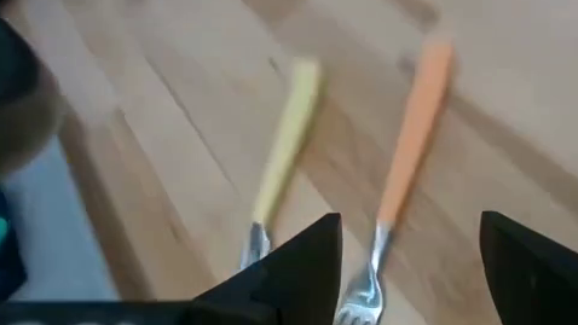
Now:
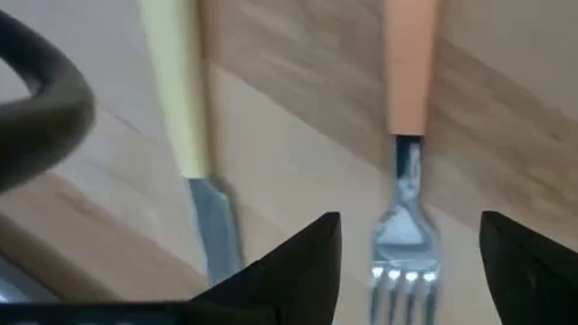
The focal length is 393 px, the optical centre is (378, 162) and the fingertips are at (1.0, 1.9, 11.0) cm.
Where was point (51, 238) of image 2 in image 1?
[141, 249]
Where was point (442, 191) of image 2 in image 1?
[394, 267]
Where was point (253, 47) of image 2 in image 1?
[322, 166]
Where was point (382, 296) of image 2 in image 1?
out of view
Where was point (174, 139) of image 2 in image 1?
[259, 199]
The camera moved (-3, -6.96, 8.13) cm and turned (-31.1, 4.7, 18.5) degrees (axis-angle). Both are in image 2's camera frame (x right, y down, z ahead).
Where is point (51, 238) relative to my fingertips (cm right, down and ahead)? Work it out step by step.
In image 1: (141, 249)
Lens distortion: small
Corrected for the turn = (141, 249) rotated by (31.1, -4.7, -18.5) degrees = (108, 113)
Shift in y = 113 − 238 = -125 px
Pixels from centre = 113 − 162 = -49 px
Depth = (focal length × move down − pixels from centre × move ahead) / shift = (393 × (-6.96) − (-49) × 8.13) / (-125) = (-2735.28 − (-398.37)) / (-125) = -2336.91 / (-125) = 18.7 cm
Right of the camera ≈ -15.8 cm
Down from the camera ≈ 3.7 cm
From the fingertips = (right, down, depth) − fingertips = (-15.8, 3.7, 18.7) − (1.0, 1.9, 11.0) = (-16.8, 1.8, 7.7) cm
Between the fingers? no
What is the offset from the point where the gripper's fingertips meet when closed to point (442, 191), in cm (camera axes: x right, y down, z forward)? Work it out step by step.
In image 1: (394, 267)
Lens distortion: small
Corrected for the turn = (394, 267) rotated by (31.1, -4.7, -18.5) degrees = (359, 47)
Shift in y = 47 − 191 = -144 px
Pixels from centre = 47 − 162 = -115 px
Depth = (focal length × move down − pixels from centre × move ahead) / shift = (393 × (-6.96) − (-115) × 8.13) / (-144) = (-2735.28 − (-934.95)) / (-144) = -1800.33 / (-144) = 12.5 cm
Right of the camera = (x − centre x) × depth / focal length = (442 − 378) × 12.5 / 393 = 2.0 cm
Down from the camera = (y − centre y) × depth / focal length = (191 − 162) × 12.5 / 393 = 0.9 cm
From the fingertips = (right, down, depth) − fingertips = (2.0, 0.9, 12.5) − (1.0, 1.9, 11.0) = (1.0, -1.0, 1.5) cm
Between the fingers? no
